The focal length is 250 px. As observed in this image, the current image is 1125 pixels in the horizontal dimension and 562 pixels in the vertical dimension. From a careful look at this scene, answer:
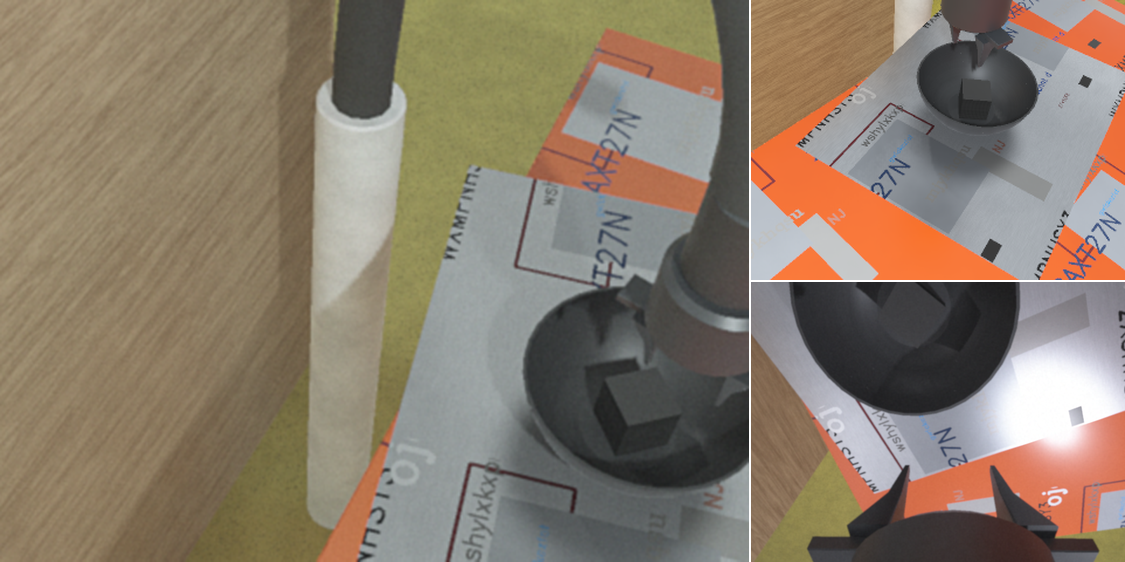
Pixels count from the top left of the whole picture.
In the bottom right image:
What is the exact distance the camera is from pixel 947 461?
373mm

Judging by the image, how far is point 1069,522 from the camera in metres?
0.434

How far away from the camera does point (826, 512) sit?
5.243 ft

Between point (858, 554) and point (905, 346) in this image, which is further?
point (905, 346)

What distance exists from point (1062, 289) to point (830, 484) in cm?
151.9

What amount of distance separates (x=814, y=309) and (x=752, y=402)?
0.576 m

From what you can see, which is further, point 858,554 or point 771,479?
point 771,479

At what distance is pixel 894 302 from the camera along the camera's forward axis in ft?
0.740

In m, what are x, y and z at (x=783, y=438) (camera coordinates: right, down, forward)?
(-0.454, 0.047, 0.748)

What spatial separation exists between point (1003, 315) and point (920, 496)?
0.297 meters

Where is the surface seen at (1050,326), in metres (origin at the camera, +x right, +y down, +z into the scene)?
(0.126, -0.106, 0.279)

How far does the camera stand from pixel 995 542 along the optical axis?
69 millimetres

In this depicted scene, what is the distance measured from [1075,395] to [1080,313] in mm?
99

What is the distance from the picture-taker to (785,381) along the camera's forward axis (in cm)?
80.7

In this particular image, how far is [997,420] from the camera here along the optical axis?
33.8cm

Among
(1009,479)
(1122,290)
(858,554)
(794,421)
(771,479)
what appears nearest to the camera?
(858,554)

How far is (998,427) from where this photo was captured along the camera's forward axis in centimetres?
34.4
